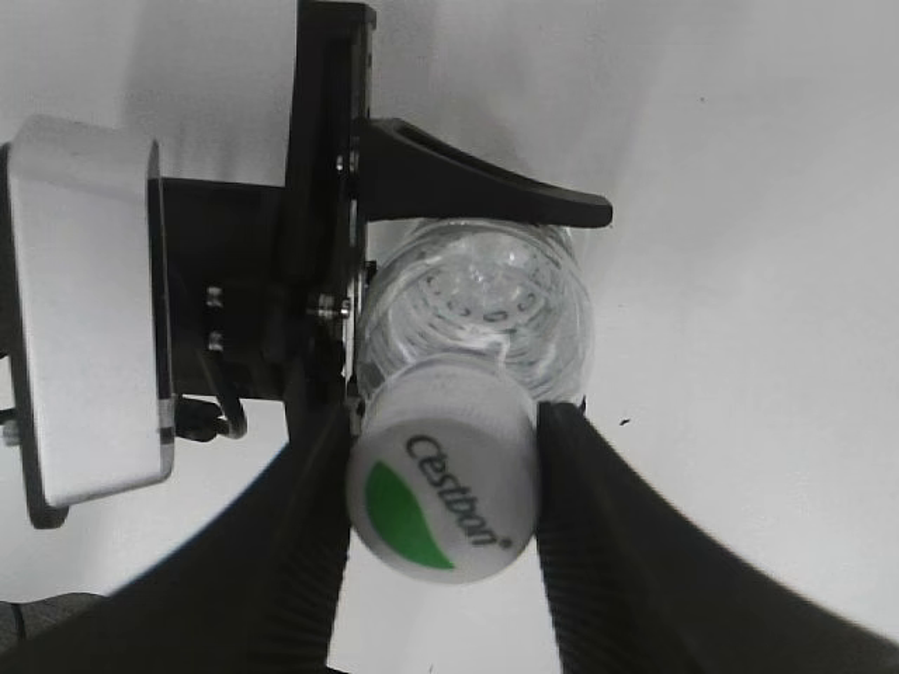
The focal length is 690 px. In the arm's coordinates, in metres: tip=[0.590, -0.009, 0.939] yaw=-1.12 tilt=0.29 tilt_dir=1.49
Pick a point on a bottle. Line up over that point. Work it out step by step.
Bottle: at (475, 333)
Spot straight below the gripper: (446, 455)
Offset right in the image ≈ -0.004 m
Offset up in the image ≈ 0.008 m
Image right, in the arm's axes = (cos(yaw), sin(yaw)) = (cos(-1.12), sin(-1.12)) = (0.436, -0.900)
Image up, in the arm's axes = (-sin(yaw), cos(yaw)) = (0.900, 0.436)
Move = offset right * image right + offset up * image up = -0.004 * (0.436, -0.900) + 0.008 * (0.900, 0.436) = (0.005, 0.007) m
Goal = tip + move = (0.590, -0.009) + (0.005, 0.007) = (0.595, -0.002) m
Distance to move = sqrt(0.005^2 + 0.007^2) = 0.009 m
Lined up to begin with (within 0.02 m)? 0.009 < 0.02, so yes
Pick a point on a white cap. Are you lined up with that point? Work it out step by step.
White cap: at (444, 466)
Spot straight below the gripper: (446, 455)
Offset right in the image ≈ 0.003 m
Offset up in the image ≈ 0.007 m
Image right, in the arm's axes = (cos(yaw), sin(yaw)) = (cos(-1.12), sin(-1.12)) = (0.436, -0.900)
Image up, in the arm's axes = (-sin(yaw), cos(yaw)) = (0.900, 0.436)
Move = offset right * image right + offset up * image up = 0.003 * (0.436, -0.900) + 0.007 * (0.900, 0.436) = (0.008, 0.000) m
Goal = tip + move = (0.590, -0.009) + (0.008, 0.000) = (0.598, -0.009) m
Distance to move = sqrt(0.008^2 + 0.000^2) = 0.008 m
Lined up (within 0.02 m)? 0.008 < 0.02, so yes
